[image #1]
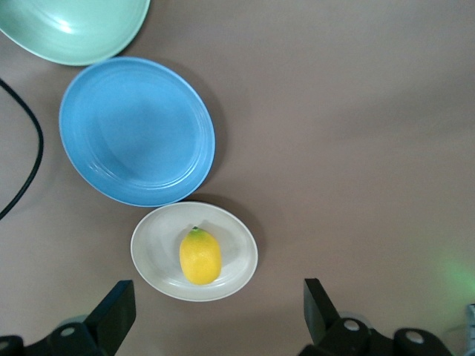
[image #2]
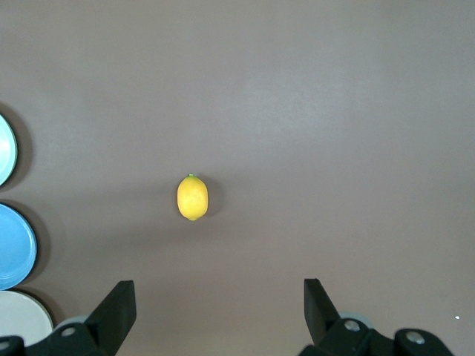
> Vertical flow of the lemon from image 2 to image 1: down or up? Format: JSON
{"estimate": "down"}
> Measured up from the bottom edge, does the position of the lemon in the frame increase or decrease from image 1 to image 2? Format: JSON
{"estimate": "increase"}
